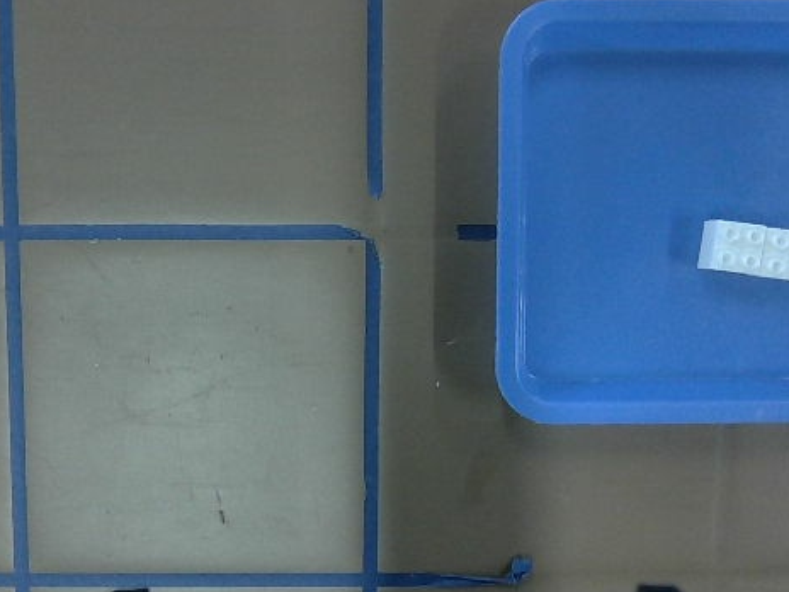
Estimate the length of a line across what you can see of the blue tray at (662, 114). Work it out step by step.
Real span: about 26.3 cm
Opposite edges: (686, 0), (686, 421)
Apparent span = 421 - 0 = 421 px
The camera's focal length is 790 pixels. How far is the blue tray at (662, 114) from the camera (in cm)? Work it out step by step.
Distance = focal length * real span / apparent span = 790 * 26.3 / 421 = 49.4 cm
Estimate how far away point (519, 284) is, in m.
0.523
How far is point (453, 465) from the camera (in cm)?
54.2
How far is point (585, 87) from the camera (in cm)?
51.8
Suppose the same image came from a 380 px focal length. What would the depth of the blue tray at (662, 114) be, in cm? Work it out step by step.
Distance = focal length * real span / apparent span = 380 * 26.3 / 421 = 23.7 cm
